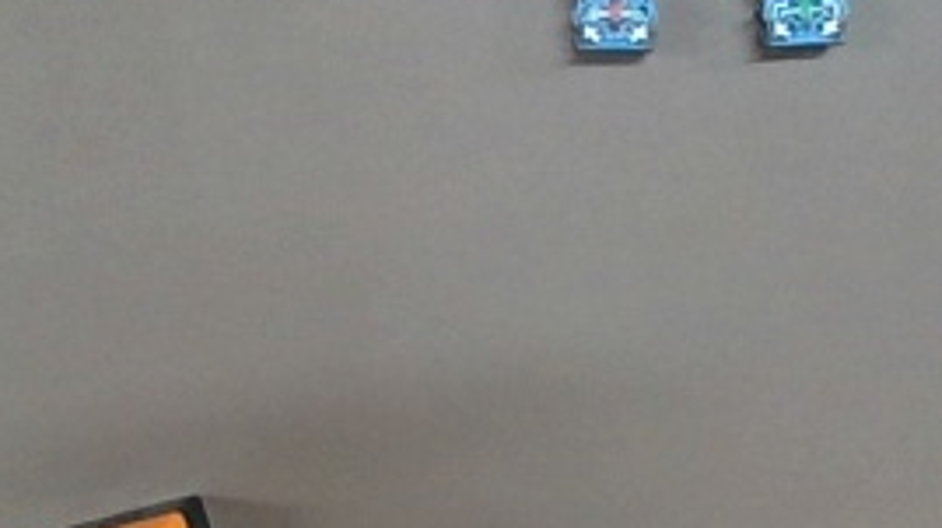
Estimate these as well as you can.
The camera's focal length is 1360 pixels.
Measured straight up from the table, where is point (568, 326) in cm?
0.0
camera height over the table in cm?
62.1
